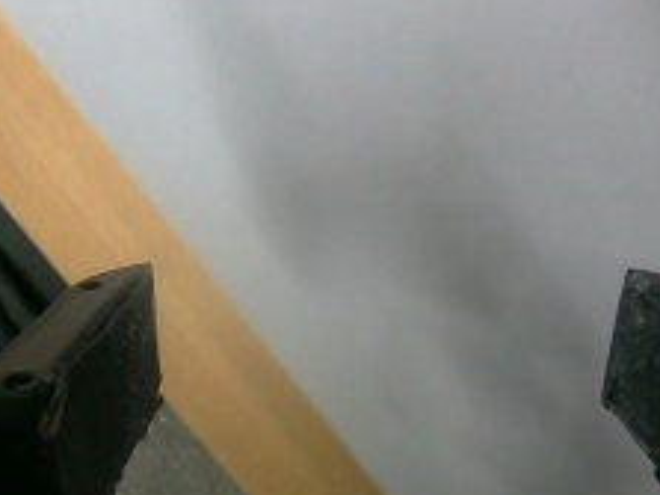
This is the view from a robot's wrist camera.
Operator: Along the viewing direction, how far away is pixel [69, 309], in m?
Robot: 0.081m
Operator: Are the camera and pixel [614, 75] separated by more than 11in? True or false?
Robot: false
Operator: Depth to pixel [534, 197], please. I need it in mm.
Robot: 130mm
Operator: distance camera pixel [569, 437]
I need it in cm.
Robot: 14.5cm
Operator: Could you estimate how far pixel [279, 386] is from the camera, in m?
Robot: 0.165m
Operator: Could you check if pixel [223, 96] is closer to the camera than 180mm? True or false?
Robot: true
